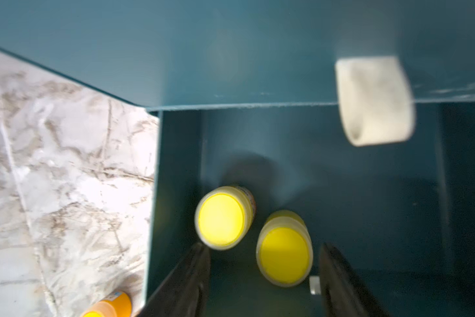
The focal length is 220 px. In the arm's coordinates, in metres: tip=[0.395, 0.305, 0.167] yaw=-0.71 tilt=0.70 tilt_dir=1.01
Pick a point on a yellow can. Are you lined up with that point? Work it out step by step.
Yellow can: at (284, 255)
Spot straight below the gripper: (272, 236)
Offset right in the image ≈ 0.008 m
Offset up in the image ≈ -0.009 m
Image right, in the arm's axes = (cos(yaw), sin(yaw)) = (cos(-0.71), sin(-0.71)) = (0.758, -0.652)
Image up, in the arm's axes = (-sin(yaw), cos(yaw)) = (0.652, 0.758)
Move = offset right · image right + offset up · image up = 0.008 · (0.758, -0.652) + (-0.009) · (0.652, 0.758) = (0.000, -0.012) m
New position = tip + move = (0.395, 0.305) + (0.000, -0.012) = (0.395, 0.293) m
Length of the move = √(0.000² + (-0.012)²) = 0.012 m
Lined up (within 0.02 m)? 0.012 < 0.02, so yes
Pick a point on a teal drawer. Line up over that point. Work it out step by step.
Teal drawer: at (426, 208)
Spot straight below the gripper: (272, 236)
Offset right in the image ≈ 0.105 m
Offset up in the image ≈ 0.013 m
Image right, in the arm's axes = (cos(yaw), sin(yaw)) = (cos(-0.71), sin(-0.71)) = (0.758, -0.652)
Image up, in the arm's axes = (-sin(yaw), cos(yaw)) = (0.652, 0.758)
Move = offset right · image right + offset up · image up = 0.105 · (0.758, -0.652) + 0.013 · (0.652, 0.758) = (0.088, -0.059) m
New position = tip + move = (0.395, 0.305) + (0.088, -0.059) = (0.483, 0.246) m
Length of the move = √(0.088² + (-0.059)²) = 0.106 m
Lined up before moving (within 0.02 m)? 0.106 ≥ 0.02, so no
